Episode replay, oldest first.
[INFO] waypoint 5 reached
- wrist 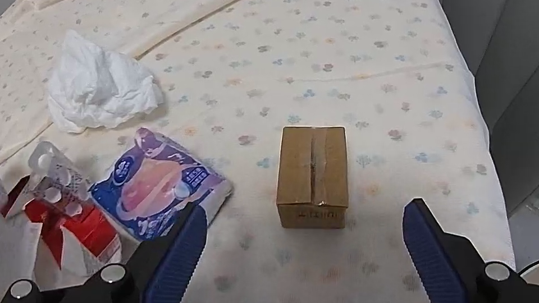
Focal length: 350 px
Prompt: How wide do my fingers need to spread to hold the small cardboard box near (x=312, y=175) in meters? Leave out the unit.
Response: 0.032

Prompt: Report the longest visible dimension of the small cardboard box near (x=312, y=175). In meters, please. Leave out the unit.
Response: 0.051

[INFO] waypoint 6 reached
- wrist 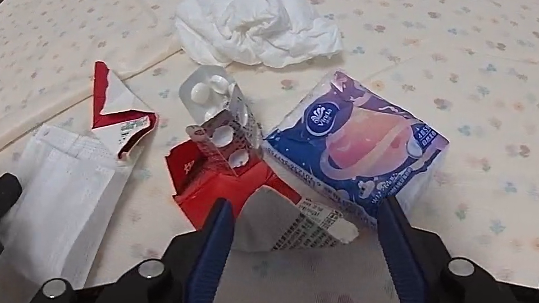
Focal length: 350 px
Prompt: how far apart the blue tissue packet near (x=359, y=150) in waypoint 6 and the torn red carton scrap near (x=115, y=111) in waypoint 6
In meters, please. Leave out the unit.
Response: 0.144

